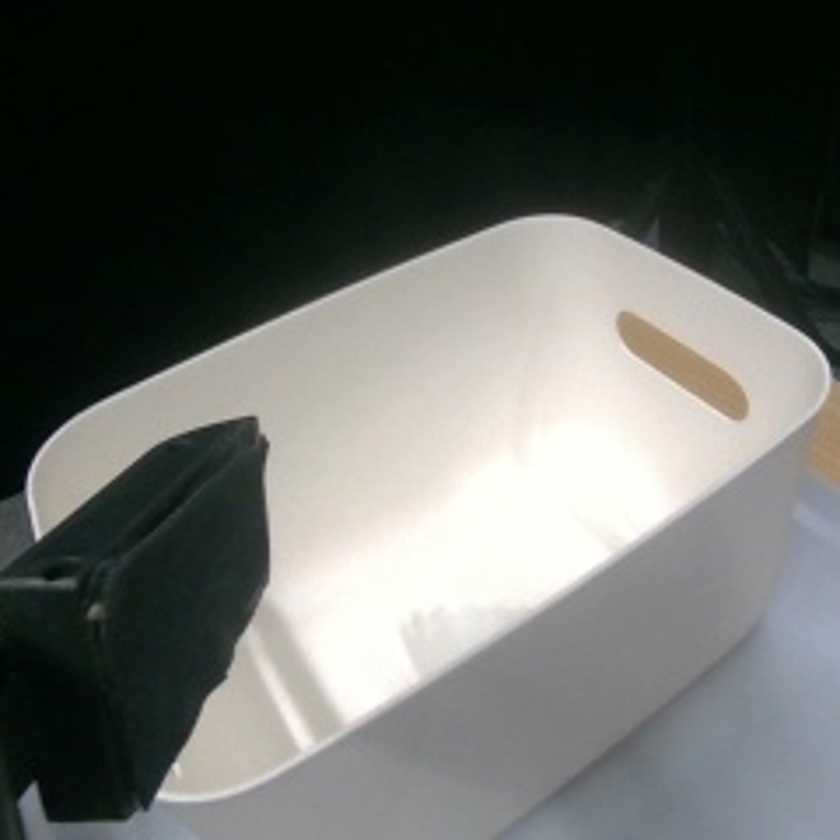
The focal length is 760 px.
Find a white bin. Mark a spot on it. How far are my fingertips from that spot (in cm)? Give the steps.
Where the fingertips would meet: pixel (562, 477), depth ≈ 11.2 cm
White bin: pixel (537, 407), depth ≈ 42.4 cm
Forward = object depth − fingertip depth = 42.4 − 11.2 = 31.2 cm
Right of the fingertips ≈ 1.1 cm
Down from the fingertips ≈ -1.6 cm
Straight-line distance = √(forward² + right² + down²) = √(31.2² + 1.1² + (-1.6)²) = 31.3 cm
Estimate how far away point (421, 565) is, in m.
0.398
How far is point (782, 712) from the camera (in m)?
0.322
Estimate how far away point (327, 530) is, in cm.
38.8
